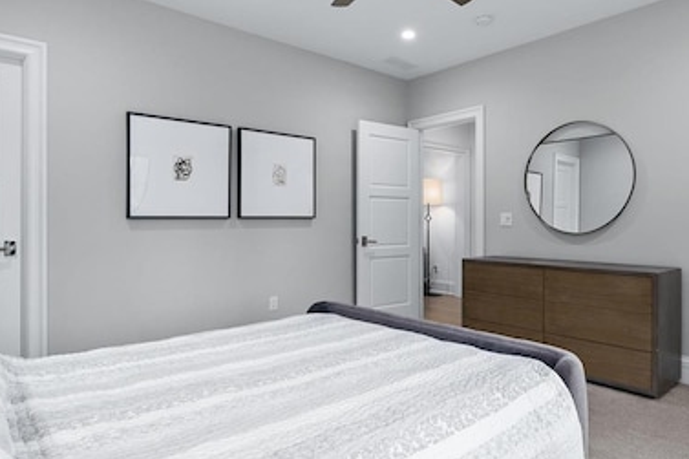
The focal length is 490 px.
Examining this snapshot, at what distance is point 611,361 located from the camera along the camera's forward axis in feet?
9.98

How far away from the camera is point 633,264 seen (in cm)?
340

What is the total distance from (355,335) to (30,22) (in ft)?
9.24

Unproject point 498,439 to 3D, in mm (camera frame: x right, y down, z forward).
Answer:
(408, 550, 1243)

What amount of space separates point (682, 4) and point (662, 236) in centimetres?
160

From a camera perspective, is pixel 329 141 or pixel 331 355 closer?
pixel 331 355

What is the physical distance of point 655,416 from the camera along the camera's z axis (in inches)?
104

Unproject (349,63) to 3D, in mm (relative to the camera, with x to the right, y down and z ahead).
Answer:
(82, -1599, 4681)

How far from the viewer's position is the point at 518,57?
4.12 metres

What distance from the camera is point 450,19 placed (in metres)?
3.62

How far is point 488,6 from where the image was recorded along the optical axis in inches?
133

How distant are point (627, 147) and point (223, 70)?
316 centimetres

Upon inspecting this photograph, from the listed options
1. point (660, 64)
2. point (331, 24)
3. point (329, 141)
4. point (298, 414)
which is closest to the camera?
point (298, 414)

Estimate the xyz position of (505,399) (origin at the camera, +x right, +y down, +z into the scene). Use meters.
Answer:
(0.46, 0.48, 1.35)

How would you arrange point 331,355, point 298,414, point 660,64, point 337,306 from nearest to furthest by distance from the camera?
point 298,414 < point 331,355 < point 337,306 < point 660,64

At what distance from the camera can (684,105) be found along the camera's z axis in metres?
3.12

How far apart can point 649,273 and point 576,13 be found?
1.97 meters

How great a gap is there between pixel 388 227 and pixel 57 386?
3.52 meters

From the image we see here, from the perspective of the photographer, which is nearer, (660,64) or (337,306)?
(337,306)

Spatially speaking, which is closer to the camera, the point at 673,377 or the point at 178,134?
the point at 673,377

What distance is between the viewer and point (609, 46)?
3.50 meters

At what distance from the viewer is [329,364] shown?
171 cm

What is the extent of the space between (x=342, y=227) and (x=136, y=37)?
7.32 ft
